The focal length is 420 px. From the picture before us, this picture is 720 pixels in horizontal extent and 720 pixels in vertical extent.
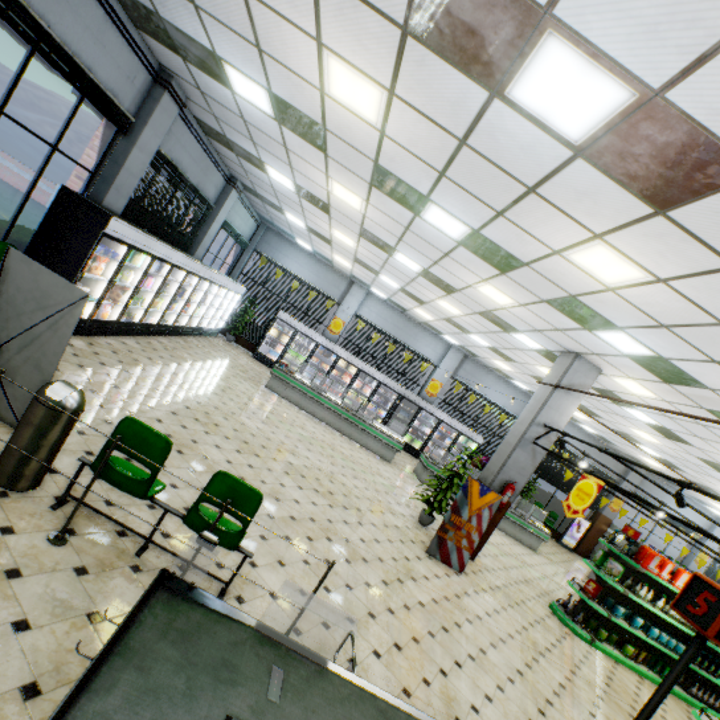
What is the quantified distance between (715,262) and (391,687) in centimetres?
502

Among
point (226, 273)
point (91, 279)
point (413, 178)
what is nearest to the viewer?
point (413, 178)

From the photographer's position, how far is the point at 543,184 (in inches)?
175

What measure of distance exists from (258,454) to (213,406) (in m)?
1.73

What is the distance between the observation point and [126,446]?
10.8ft

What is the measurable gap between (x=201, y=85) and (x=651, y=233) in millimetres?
7369

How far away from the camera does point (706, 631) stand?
163cm

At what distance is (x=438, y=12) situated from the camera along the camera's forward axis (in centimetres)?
328

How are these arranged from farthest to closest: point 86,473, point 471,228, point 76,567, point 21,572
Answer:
point 471,228
point 86,473
point 76,567
point 21,572

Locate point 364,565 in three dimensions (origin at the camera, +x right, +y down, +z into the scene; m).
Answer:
(0.06, 2.99, 5.99)

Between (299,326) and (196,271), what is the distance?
21.2ft

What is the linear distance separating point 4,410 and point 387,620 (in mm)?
4821

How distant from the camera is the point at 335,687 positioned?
2195 mm

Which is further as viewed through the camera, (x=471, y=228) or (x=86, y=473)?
(x=471, y=228)

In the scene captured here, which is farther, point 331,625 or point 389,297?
point 389,297

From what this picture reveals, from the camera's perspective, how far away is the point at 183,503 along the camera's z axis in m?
4.79

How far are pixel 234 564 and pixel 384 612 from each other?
6.80ft

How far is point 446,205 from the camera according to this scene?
20.4 ft

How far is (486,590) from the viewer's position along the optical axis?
313 inches

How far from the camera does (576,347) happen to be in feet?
28.7

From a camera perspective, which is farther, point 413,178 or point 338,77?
point 413,178

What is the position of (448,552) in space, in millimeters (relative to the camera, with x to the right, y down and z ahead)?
(1686, 3720, 8011)

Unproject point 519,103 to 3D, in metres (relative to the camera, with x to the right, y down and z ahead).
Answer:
(1.31, -2.11, 3.64)
